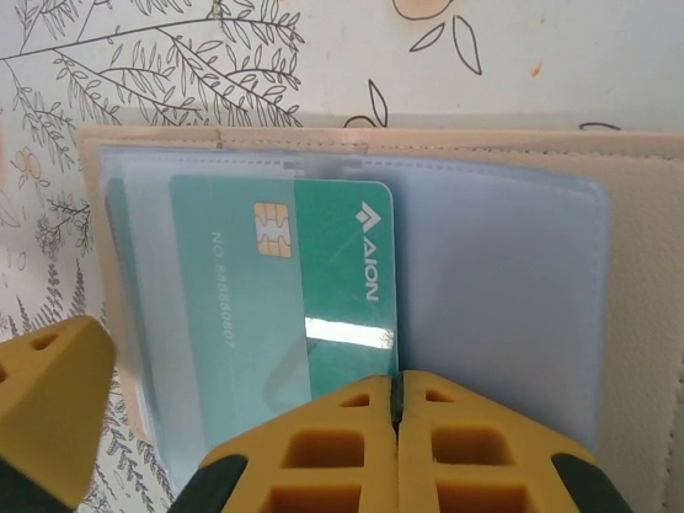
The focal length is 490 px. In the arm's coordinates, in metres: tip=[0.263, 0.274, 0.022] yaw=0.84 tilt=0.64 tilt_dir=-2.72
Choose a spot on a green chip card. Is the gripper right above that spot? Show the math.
Green chip card: at (338, 261)
Spot straight below the gripper: (420, 381)
Offset right in the picture: about -0.016 m
Offset up in the picture: about 0.025 m
Picture right, in the arm's axes = (cos(yaw), sin(yaw)) = (cos(0.84), sin(0.84)) = (0.667, 0.745)
Picture up, in the arm's axes = (-sin(yaw), cos(yaw)) = (-0.745, 0.667)
Move = offset right * picture right + offset up * picture up = -0.016 * (0.667, 0.745) + 0.025 * (-0.745, 0.667) = (-0.029, 0.005) m
Goal = tip + move = (0.263, 0.274) + (-0.029, 0.005) = (0.234, 0.279) m
Length of the move = sqrt((-0.029)^2 + 0.005^2) = 0.029 m
Lined up (within 0.02 m)? 0.029 >= 0.02, so no
